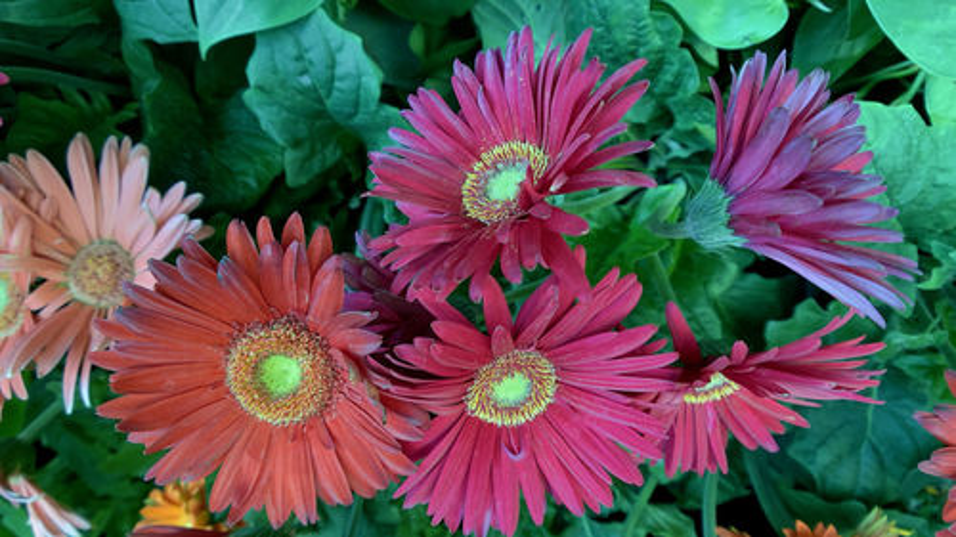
the gerbera daisy bloom near (255, 377)/the broad green leaf near (316, 94) farther from lens ... the broad green leaf
object width the yellow pollen ring near (282, 371) ... 0.04 meters
measured depth of the yellow pollen ring near (282, 371) ... 0.32 meters
estimated width of the magenta flower near (503, 165) ... 0.09 meters
